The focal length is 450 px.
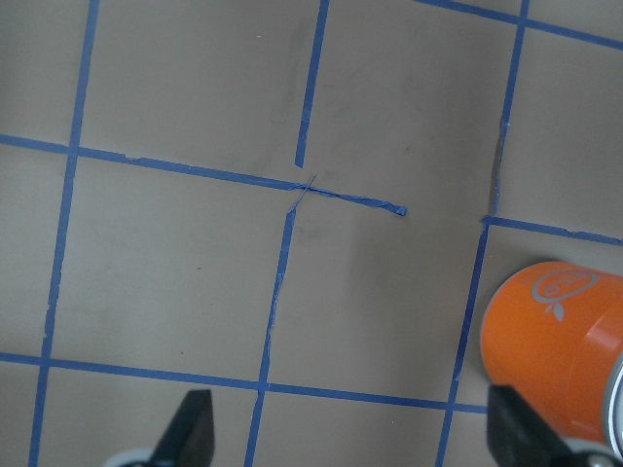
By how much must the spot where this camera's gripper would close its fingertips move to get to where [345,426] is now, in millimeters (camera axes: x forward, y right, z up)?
(393, 27, -179)

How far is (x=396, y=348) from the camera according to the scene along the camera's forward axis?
1.818 feet

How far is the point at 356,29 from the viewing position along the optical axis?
519 mm

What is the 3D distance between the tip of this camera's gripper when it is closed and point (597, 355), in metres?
0.324

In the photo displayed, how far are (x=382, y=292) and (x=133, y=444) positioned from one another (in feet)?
1.118

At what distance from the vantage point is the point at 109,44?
1.607 ft

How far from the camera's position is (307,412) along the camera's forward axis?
54.6 cm

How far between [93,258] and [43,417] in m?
0.192

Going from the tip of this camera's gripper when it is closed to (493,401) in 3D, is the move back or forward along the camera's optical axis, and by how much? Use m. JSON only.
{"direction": "back", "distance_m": 0.020}

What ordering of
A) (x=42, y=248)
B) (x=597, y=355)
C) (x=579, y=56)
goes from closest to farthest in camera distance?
(x=597, y=355) < (x=42, y=248) < (x=579, y=56)

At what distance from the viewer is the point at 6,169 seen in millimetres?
488

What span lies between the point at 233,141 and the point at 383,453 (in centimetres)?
42.0

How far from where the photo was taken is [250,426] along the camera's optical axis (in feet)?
1.772

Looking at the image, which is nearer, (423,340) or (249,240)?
(249,240)

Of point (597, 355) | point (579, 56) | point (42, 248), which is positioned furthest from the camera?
point (579, 56)

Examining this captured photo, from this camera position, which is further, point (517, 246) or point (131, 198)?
point (517, 246)

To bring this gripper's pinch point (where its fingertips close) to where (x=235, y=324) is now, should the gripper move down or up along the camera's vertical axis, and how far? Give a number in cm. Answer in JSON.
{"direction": "down", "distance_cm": 4.9}

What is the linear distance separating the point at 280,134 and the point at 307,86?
63 mm

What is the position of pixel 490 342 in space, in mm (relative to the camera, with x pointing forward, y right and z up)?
(527, 205, -127)

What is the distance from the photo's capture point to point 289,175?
0.524m

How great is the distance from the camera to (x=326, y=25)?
515 millimetres

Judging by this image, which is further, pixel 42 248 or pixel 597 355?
pixel 42 248

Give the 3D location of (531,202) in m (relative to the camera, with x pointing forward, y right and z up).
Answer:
(0.560, 0.269, 0.038)

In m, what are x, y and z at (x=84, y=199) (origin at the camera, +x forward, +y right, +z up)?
(0.500, -0.253, 0.037)

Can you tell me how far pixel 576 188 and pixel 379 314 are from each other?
29.5 centimetres

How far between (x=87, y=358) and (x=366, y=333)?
32.4 cm

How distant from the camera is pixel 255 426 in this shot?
541mm
